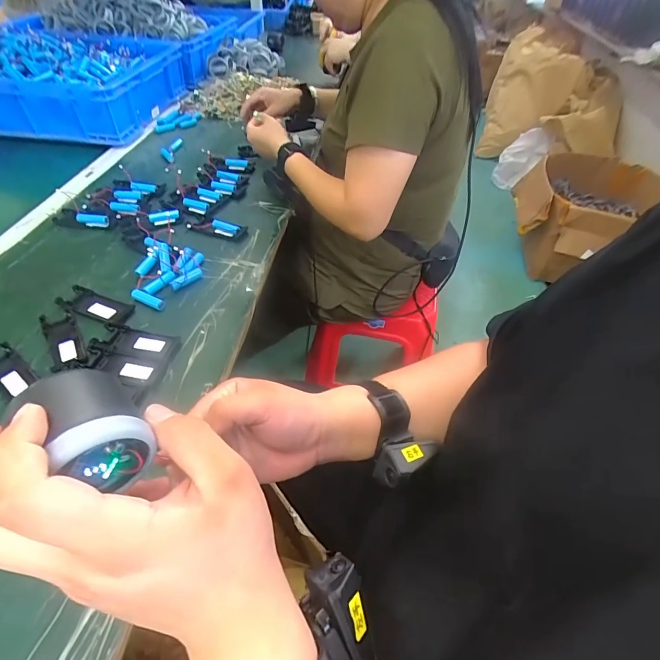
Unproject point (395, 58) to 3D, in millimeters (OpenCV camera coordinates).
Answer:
(77, -322, 458)

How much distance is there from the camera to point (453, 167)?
70.7 cm

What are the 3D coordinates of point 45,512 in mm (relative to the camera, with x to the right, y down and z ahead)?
(-110, 71, 150)

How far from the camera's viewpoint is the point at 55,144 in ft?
2.907

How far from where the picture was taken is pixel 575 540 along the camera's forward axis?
0.664ft

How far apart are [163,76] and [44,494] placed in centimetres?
111.4

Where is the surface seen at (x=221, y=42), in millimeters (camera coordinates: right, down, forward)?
(-325, -862, 1160)

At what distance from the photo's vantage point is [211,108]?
1.002 m

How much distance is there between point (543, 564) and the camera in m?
0.213

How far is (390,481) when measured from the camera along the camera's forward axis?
328 millimetres

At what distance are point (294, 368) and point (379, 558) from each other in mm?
1010

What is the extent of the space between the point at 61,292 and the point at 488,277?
5.331ft

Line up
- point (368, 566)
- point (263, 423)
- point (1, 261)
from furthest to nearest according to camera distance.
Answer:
point (1, 261) > point (368, 566) > point (263, 423)

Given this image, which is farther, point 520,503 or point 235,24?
point 235,24

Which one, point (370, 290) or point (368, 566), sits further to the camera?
point (370, 290)

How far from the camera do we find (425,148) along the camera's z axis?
1.963 ft

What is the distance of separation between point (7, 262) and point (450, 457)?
672 mm

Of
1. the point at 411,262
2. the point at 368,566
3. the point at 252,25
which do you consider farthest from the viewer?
the point at 252,25

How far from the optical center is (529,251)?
1.734 meters

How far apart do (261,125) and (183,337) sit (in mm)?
437

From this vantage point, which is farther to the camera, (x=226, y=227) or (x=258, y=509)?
(x=226, y=227)

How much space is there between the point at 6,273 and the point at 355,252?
58.7 cm

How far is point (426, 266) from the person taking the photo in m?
0.827
